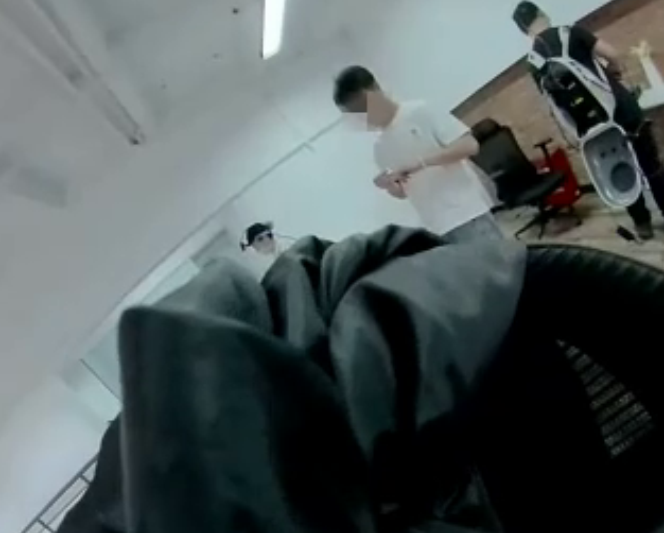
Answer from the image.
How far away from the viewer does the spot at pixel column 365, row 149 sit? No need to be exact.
The depth is 14 ft.
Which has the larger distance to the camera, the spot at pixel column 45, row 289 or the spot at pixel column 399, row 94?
I think the spot at pixel column 399, row 94.
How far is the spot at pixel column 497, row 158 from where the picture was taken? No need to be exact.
10 ft or so.
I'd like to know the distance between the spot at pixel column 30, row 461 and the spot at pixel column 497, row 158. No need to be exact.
Best guess: 23 ft.
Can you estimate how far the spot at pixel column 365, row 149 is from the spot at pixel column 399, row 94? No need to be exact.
They're about 3 ft apart.
